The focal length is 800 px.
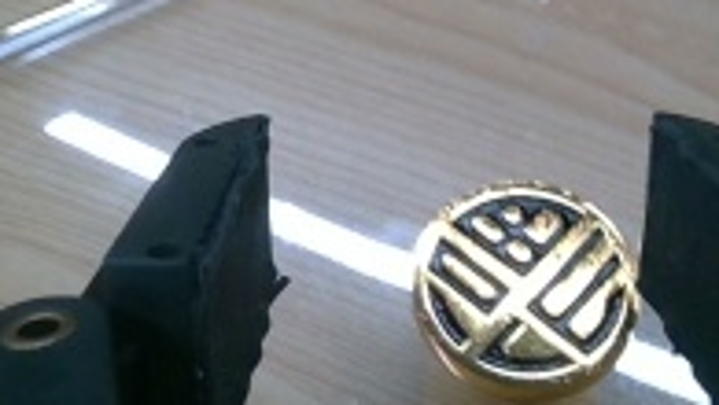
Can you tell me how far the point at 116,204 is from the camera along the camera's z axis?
6.62 inches

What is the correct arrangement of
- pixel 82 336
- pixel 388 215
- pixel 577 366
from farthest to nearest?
1. pixel 388 215
2. pixel 577 366
3. pixel 82 336

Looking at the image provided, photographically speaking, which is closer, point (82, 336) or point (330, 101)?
point (82, 336)

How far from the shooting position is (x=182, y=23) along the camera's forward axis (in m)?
0.194

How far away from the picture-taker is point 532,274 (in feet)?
0.383

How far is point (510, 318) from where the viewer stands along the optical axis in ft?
0.376

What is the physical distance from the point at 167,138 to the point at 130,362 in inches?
4.37

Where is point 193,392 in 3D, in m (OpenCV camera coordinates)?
(-0.014, 0.016, 0.073)

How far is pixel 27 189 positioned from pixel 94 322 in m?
0.116

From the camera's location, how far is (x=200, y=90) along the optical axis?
0.182 meters

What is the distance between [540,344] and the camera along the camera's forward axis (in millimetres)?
112

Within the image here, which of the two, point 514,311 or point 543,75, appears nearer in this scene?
point 514,311

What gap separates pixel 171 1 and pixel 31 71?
0.037 metres

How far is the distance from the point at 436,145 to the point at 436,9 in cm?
4.0

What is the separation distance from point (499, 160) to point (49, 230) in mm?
93

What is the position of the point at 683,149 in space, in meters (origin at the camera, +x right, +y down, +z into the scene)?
(0.037, -0.006, 0.089)

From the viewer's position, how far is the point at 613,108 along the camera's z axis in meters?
0.168

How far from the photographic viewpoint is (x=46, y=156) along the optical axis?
0.177 m

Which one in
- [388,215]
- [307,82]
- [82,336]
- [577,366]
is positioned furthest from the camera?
[307,82]

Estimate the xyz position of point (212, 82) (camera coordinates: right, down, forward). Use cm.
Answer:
(-3.4, -2.8, 18.3)

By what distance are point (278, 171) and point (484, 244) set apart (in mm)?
61

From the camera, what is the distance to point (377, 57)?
0.182 metres

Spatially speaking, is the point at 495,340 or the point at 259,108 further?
the point at 259,108
